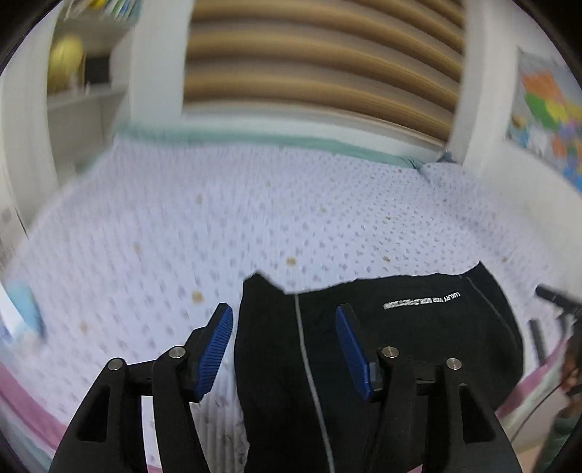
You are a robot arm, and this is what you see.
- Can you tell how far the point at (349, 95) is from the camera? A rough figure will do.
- 79 centimeters.
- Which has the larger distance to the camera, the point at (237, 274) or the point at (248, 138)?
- The point at (248, 138).
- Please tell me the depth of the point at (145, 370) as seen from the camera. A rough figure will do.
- 7 centimeters.
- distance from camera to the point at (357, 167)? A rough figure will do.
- 87 centimeters.
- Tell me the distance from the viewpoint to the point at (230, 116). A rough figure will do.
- 83 centimeters.
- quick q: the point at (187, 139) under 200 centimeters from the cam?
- Yes.
